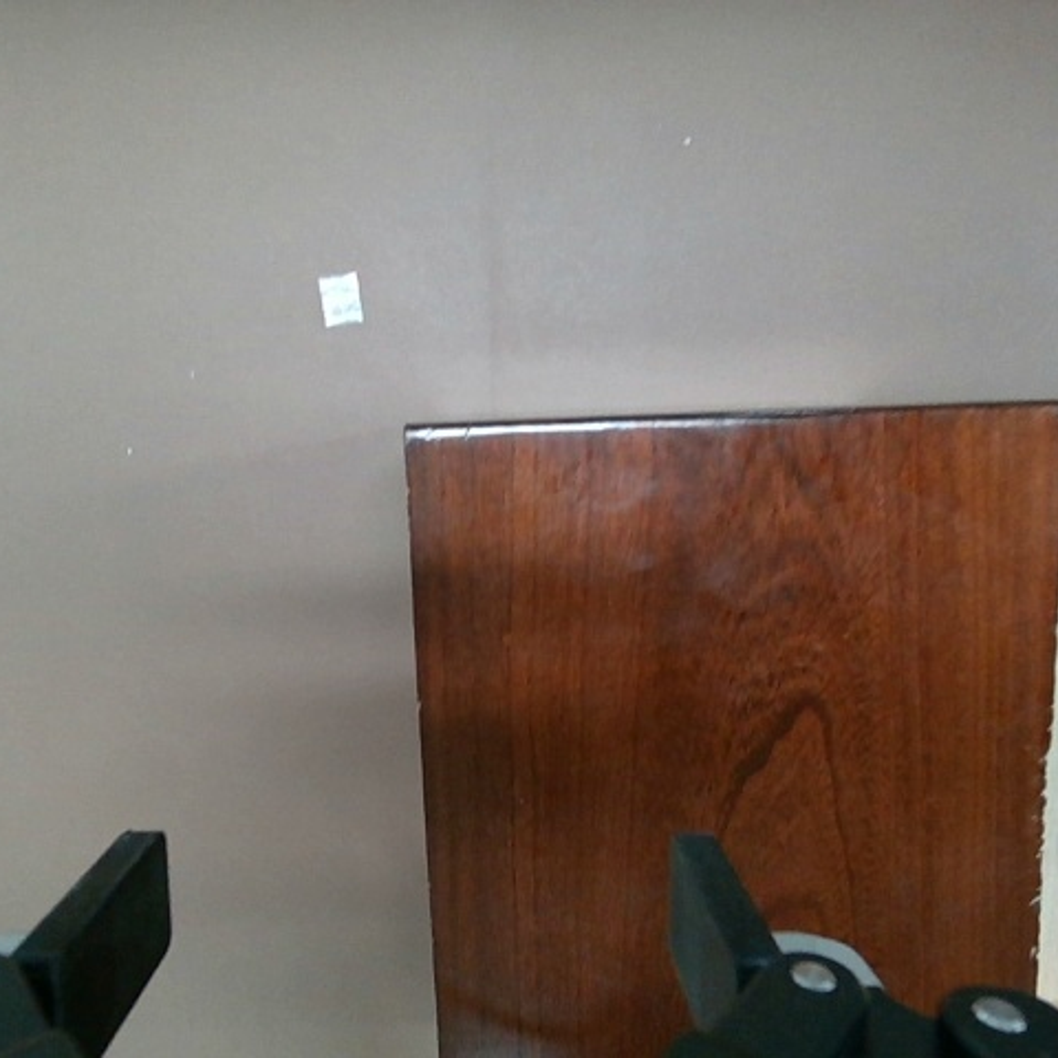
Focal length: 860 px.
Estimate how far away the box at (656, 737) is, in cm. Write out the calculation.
Real span: about 25.4 cm
Edges: (422, 747), (1050, 721)
Span in the image = sqrt((1050 - 422)^2 + (747 - 721)^2) = 629 px
Distance from the camera = focal length * real span / span in the image = 860 * 25.4 / 629 = 34.7 cm
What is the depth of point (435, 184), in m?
0.517
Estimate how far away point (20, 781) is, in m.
0.580
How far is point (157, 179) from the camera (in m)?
0.520
